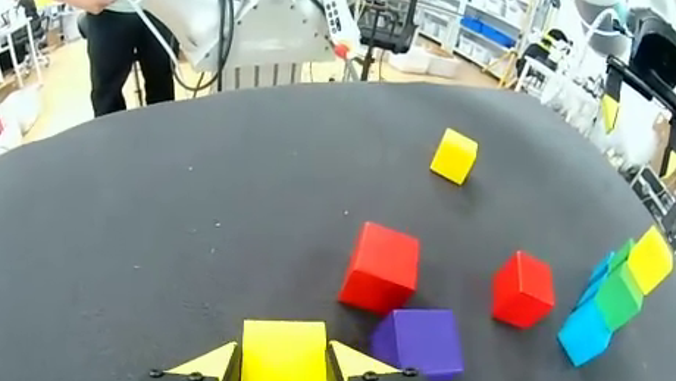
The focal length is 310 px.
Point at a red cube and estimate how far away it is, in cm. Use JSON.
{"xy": [381, 280], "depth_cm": 13.1}
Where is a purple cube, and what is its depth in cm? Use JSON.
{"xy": [421, 340], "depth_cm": 11.0}
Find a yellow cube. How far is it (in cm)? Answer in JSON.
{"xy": [456, 155], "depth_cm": 21.6}
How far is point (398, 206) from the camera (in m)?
0.203
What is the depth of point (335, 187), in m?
0.209
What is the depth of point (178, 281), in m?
0.153
